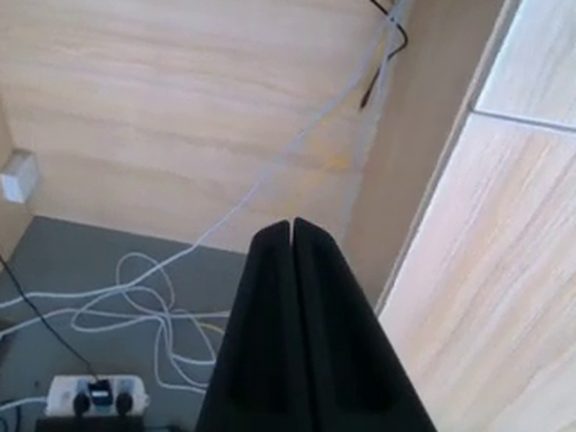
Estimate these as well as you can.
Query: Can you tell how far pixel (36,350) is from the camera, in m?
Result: 1.146
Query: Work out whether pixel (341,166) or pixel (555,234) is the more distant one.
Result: pixel (341,166)
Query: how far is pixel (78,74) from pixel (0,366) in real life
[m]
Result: 0.574
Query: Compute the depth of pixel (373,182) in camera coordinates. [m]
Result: 0.977
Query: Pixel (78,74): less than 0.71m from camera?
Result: no
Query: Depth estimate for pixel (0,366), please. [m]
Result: 1.114
